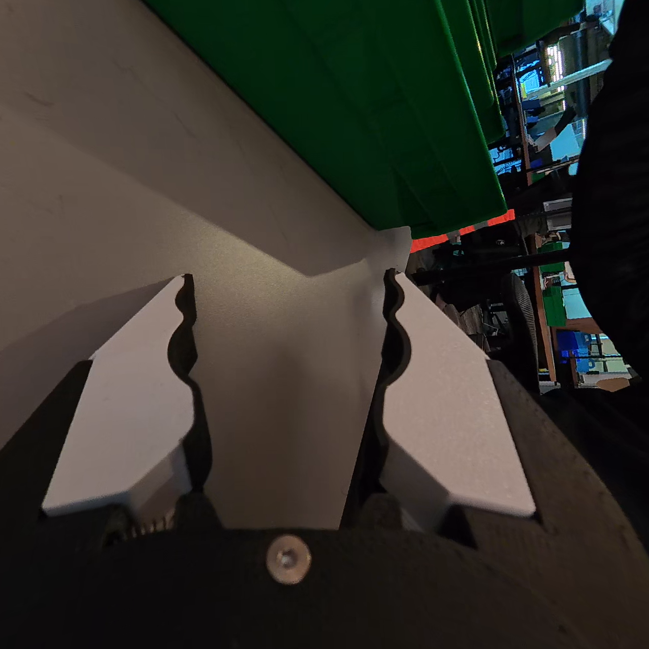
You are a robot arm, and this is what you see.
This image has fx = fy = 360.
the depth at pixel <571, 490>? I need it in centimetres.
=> 6.7
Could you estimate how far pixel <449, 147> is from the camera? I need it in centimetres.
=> 21.0
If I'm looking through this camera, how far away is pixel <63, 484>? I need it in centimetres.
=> 5.9
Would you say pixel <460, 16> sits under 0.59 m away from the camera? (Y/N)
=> Y
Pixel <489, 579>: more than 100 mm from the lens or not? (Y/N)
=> N
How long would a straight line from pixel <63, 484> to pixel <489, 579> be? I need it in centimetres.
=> 6.7
